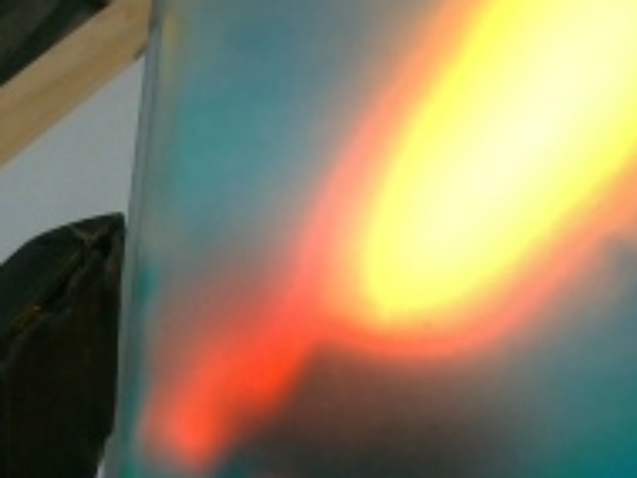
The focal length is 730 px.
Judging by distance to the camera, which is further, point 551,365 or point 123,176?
point 123,176

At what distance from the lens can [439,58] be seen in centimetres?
8.9

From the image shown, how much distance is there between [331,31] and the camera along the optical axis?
0.296ft

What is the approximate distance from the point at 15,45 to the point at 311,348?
182.2cm

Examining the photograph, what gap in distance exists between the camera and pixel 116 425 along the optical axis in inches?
3.25

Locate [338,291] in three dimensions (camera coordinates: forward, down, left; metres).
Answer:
(0.084, 0.006, -0.002)

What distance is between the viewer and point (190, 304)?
0.084 metres

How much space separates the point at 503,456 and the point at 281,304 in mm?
30

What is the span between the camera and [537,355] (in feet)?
0.265

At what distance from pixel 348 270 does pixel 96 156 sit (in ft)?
1.016

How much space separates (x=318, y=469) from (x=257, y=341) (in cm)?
1.5

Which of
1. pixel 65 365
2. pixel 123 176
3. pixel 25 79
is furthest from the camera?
pixel 25 79

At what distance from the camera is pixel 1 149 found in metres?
0.425

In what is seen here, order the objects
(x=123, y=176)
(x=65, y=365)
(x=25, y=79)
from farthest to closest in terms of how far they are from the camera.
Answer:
(x=25, y=79)
(x=123, y=176)
(x=65, y=365)

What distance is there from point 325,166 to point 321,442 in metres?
0.031

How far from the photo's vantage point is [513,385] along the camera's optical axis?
80 millimetres

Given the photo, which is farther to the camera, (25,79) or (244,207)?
(25,79)

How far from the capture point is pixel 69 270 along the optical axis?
8.1 centimetres

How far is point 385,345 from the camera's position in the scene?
0.082 meters

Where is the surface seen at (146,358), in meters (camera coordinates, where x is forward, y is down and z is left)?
(0.083, 0.013, 0.019)

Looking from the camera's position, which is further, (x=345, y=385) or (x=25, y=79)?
(x=25, y=79)

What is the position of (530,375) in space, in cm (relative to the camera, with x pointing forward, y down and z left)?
(8.1, 1.5, -2.4)
